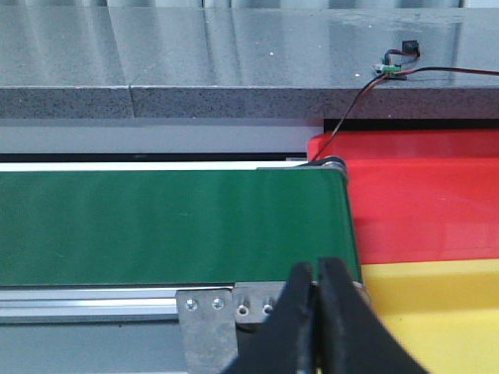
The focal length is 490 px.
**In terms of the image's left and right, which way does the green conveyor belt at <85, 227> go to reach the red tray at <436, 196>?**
right

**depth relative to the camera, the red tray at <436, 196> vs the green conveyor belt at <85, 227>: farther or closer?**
farther

